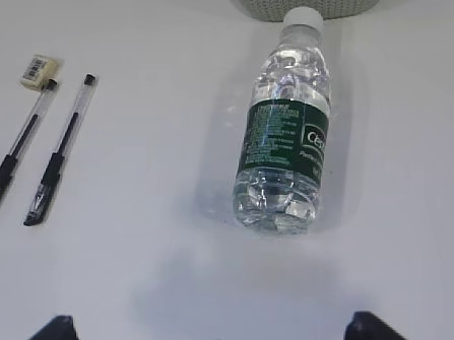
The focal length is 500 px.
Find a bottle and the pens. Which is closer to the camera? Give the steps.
Bottle: pixel (284, 142), depth ≈ 33.8 cm
Pens: pixel (13, 152), depth ≈ 45.1 cm
Comparison: 33.8 < 45.1
Closer: bottle
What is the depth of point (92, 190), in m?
0.427
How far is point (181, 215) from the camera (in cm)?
40.1
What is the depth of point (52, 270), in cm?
41.0
